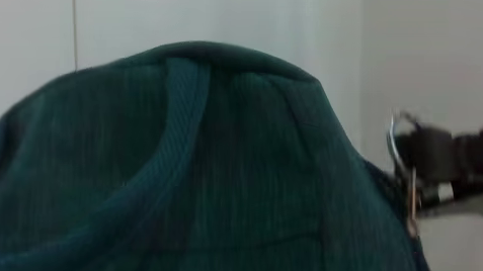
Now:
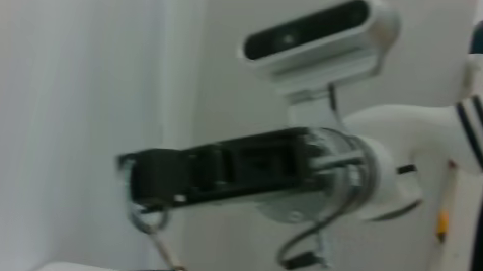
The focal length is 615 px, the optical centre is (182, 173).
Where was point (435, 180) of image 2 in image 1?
out of view
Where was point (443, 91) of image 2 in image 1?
out of view
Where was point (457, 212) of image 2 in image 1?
out of view
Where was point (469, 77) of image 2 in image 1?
out of view
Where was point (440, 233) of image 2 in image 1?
out of view
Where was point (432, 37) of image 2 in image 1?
out of view
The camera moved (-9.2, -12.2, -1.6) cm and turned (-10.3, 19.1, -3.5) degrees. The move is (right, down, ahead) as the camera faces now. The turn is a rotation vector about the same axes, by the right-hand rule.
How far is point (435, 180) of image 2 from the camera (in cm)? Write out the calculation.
Same point in image 1: out of view, so can't triangulate
Depth by eye ≈ 140.6 cm
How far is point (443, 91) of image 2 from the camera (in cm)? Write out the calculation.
Same point in image 1: out of view, so can't triangulate
Depth by eye ≈ 136.9 cm
